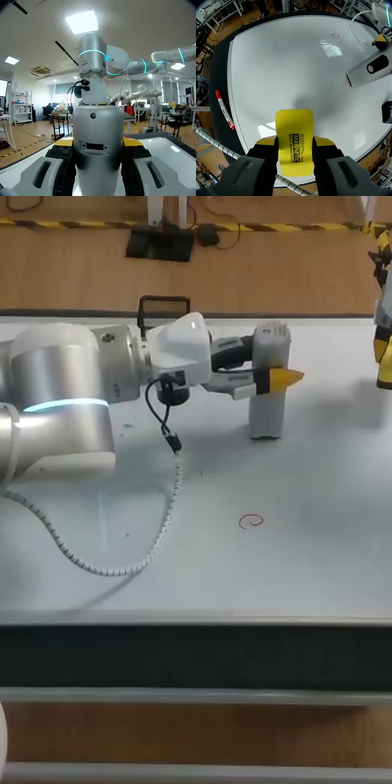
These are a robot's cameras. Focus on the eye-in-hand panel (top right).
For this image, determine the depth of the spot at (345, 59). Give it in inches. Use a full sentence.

The z-distance from the camera to the spot at (345, 59) is 8.2 inches.

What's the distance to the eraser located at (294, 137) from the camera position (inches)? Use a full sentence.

The depth of the eraser located at (294, 137) is 4.1 inches.

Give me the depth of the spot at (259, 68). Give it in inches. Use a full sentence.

Along the camera's viewing axis, the spot at (259, 68) is 8.1 inches out.

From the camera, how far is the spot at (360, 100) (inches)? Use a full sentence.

The camera is separated from the spot at (360, 100) by 7.6 inches.

